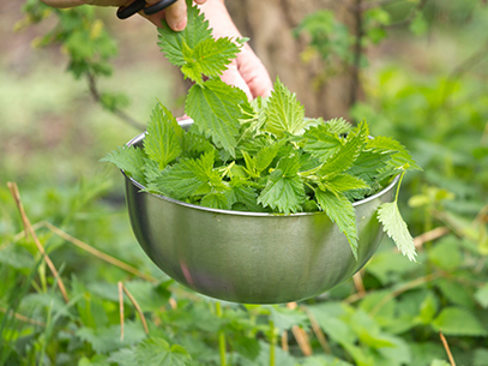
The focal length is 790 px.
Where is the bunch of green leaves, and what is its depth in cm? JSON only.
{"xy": [260, 147], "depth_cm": 68.3}
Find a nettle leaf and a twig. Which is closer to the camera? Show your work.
Nettle leaf: pixel (216, 112), depth ≈ 64.7 cm
Twig: pixel (36, 239), depth ≈ 93.7 cm
Comparison: 64.7 < 93.7
Answer: nettle leaf
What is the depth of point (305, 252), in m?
0.627
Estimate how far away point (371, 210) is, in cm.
64.3
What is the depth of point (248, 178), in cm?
66.2
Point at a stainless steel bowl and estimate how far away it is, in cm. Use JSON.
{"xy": [251, 245], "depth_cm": 61.9}
